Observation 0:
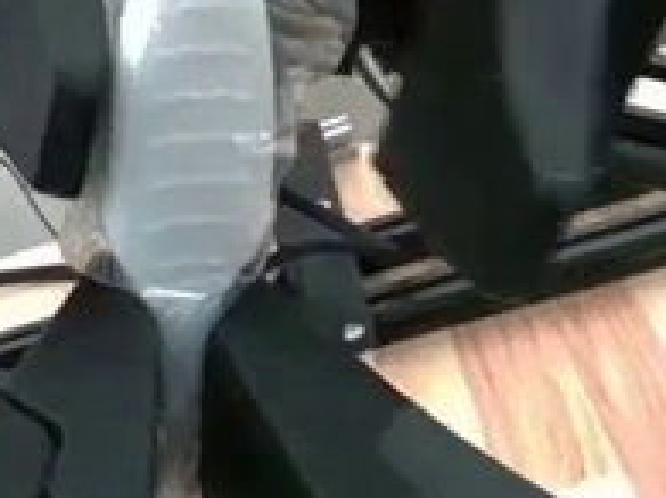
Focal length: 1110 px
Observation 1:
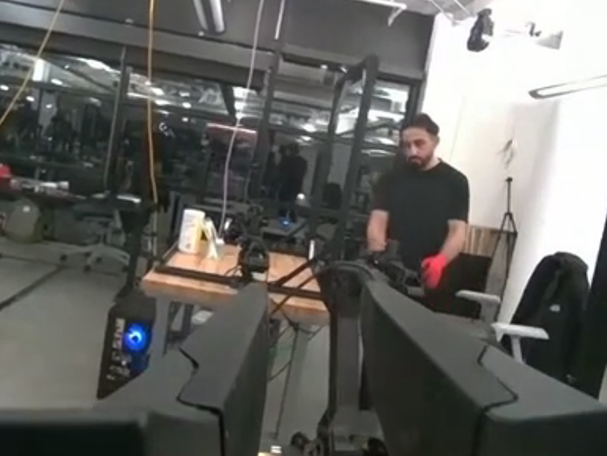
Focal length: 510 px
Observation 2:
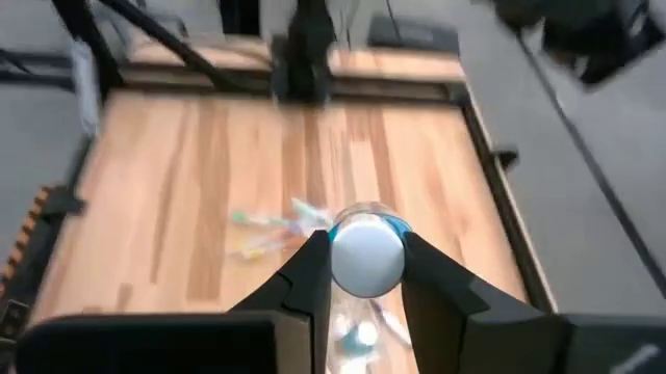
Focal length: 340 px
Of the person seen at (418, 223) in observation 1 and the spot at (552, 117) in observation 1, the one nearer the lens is the person seen at (418, 223) in observation 1.
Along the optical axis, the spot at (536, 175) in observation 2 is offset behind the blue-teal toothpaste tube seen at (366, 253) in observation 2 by 1841 millimeters.
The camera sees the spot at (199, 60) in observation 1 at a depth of 4856 millimeters.
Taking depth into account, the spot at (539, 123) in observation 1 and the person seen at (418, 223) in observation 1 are 2879 millimeters apart.
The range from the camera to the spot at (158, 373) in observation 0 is 81 millimeters.
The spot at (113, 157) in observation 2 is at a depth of 574 millimeters.
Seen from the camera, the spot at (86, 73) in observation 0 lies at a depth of 87 millimeters.
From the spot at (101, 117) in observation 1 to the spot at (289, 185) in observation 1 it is 1924 millimeters.
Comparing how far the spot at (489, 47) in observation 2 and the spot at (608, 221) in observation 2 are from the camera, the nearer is the spot at (608, 221) in observation 2.
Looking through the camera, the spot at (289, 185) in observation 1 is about 4745 millimeters away.
